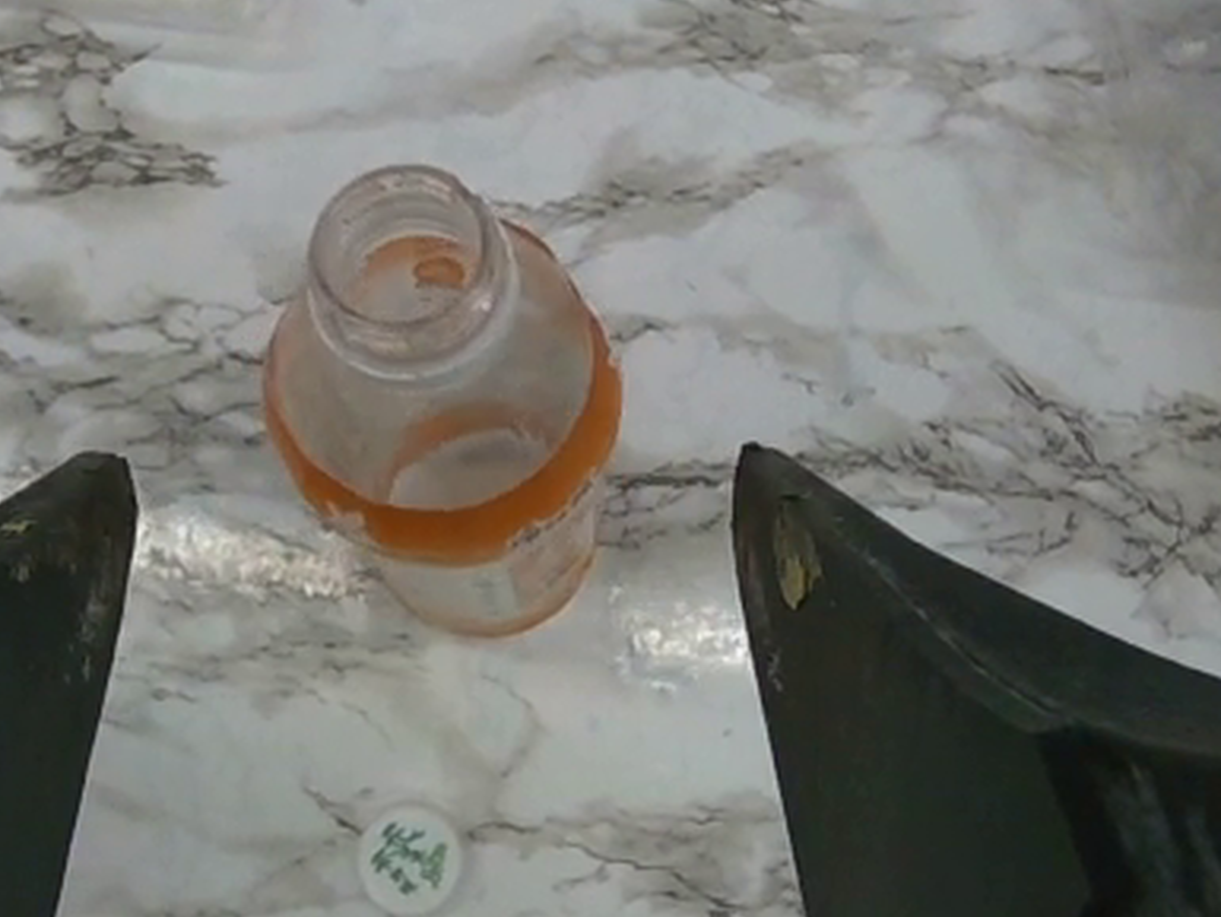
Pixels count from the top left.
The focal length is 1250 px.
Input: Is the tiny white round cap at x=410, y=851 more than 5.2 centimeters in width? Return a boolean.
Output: False
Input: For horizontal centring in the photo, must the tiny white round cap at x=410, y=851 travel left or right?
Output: Right.
